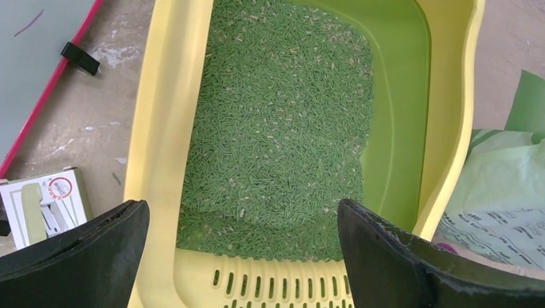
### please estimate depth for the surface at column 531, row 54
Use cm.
55 cm

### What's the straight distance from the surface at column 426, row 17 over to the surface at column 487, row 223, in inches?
8 in

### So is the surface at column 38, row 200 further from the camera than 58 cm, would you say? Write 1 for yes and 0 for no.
0

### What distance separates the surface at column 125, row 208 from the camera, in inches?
5 in

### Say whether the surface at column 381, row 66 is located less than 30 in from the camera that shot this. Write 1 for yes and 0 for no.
1

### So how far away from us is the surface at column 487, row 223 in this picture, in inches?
13 in

